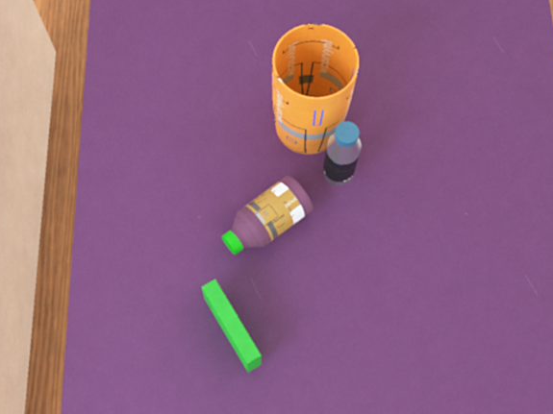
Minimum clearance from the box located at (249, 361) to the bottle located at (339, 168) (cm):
21.7 cm
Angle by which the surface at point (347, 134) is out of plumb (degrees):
90 deg
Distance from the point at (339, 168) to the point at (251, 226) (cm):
14.0 cm
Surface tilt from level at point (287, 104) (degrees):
89 deg
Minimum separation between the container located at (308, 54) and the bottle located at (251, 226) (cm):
5.0 cm
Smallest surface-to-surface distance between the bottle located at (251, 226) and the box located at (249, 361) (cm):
4.9 cm
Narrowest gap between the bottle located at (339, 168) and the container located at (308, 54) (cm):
1.0 cm
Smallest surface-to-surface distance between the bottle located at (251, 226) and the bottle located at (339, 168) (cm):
4.9 cm
